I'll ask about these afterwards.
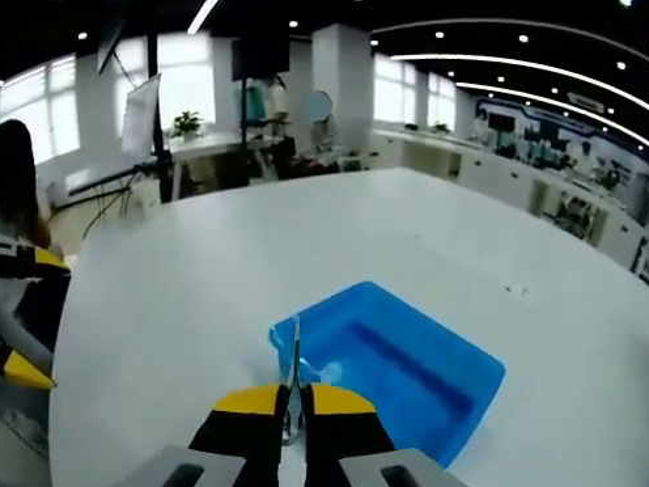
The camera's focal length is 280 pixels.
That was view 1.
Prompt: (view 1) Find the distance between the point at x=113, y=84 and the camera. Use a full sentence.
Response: The camera sees the point at x=113, y=84 at a depth of 2.63 m.

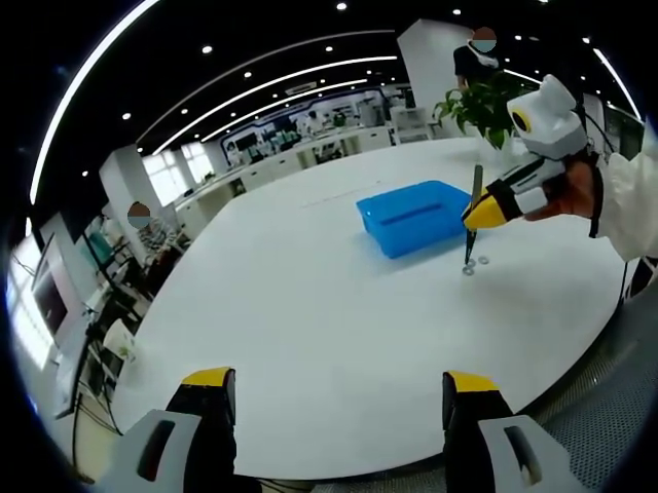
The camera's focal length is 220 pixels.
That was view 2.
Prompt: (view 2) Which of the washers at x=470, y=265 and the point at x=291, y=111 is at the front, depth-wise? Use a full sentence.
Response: Of the two, the washers at x=470, y=265 and the point at x=291, y=111, the one nearest the camera is the washers at x=470, y=265.

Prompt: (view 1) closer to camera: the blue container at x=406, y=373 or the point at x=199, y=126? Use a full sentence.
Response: Of the blue container at x=406, y=373 and the point at x=199, y=126, the lower depth value goes to the blue container at x=406, y=373.

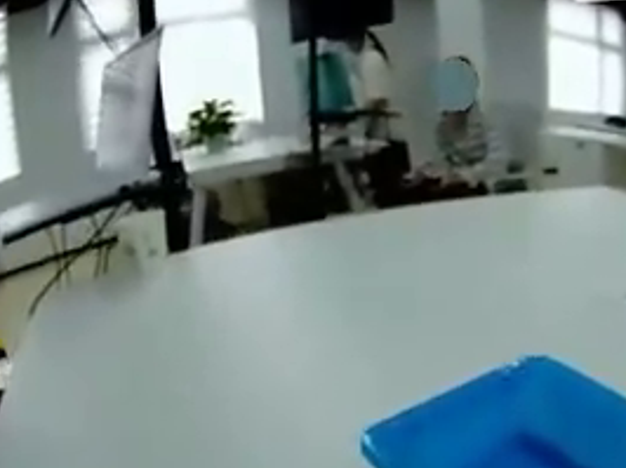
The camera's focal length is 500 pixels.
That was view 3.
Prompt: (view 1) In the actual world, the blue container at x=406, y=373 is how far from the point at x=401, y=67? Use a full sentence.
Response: The blue container at x=406, y=373 and the point at x=401, y=67 are 6.32 m apart.

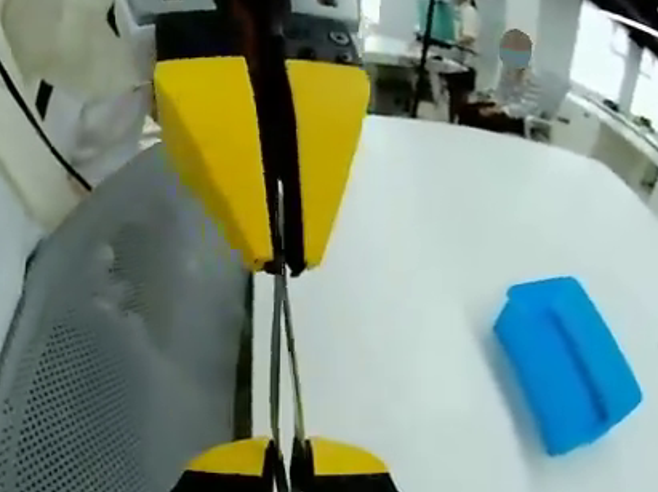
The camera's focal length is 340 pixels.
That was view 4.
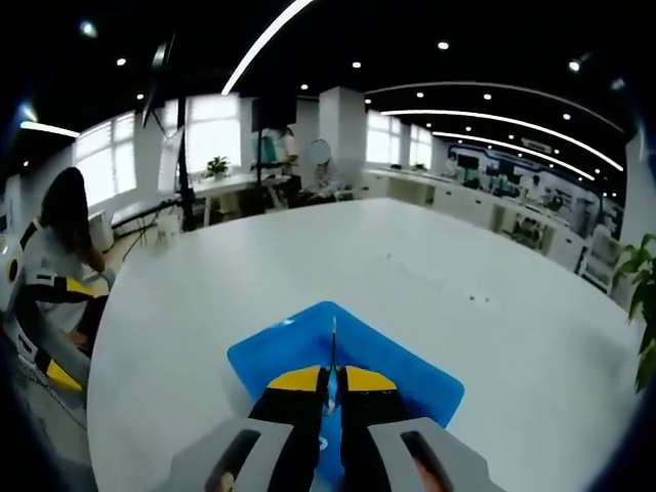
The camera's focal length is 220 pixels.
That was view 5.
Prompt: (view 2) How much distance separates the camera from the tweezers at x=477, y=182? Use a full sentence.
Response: The camera sees the tweezers at x=477, y=182 at a depth of 0.18 m.

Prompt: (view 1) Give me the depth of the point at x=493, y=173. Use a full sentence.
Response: Relative to the camera, the point at x=493, y=173 sits at a depth of 2.15 m.

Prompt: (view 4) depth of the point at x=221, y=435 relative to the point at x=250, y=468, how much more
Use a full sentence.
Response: The camera's distance to the point at x=221, y=435 is greater than its distance to the point at x=250, y=468 by 0.14 m.

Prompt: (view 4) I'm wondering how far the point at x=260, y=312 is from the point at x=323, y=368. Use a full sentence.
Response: The real-world distance between the point at x=323, y=368 and the point at x=260, y=312 is approximately 0.08 m.

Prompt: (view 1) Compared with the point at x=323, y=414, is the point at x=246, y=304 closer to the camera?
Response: Nope.

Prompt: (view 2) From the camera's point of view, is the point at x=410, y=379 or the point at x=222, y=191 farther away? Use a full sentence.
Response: Between the point at x=222, y=191 and the point at x=410, y=379, the one lying at greater depth is the point at x=222, y=191.

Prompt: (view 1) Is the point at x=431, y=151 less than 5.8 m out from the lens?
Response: Yep.

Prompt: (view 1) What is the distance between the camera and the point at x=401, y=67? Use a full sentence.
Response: The distance between the lens and the point at x=401, y=67 is 4.93 m.

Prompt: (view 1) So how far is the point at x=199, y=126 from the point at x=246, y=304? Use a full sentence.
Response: The point at x=199, y=126 and the point at x=246, y=304 are 3.14 m apart.

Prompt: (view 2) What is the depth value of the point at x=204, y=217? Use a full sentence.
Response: The point at x=204, y=217 has a depth from the camera of 2.61 m.

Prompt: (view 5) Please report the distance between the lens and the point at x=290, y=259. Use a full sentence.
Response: The range from the camera to the point at x=290, y=259 is 0.43 m.

